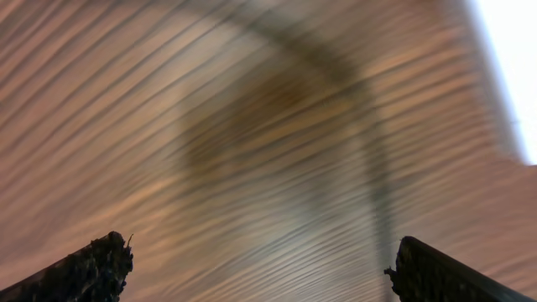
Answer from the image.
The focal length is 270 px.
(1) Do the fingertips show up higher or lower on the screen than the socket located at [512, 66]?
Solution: lower
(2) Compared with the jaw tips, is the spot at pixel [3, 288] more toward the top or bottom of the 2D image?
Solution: bottom
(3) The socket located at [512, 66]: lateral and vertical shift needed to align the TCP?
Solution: right: 0.116m and up: 0.054m
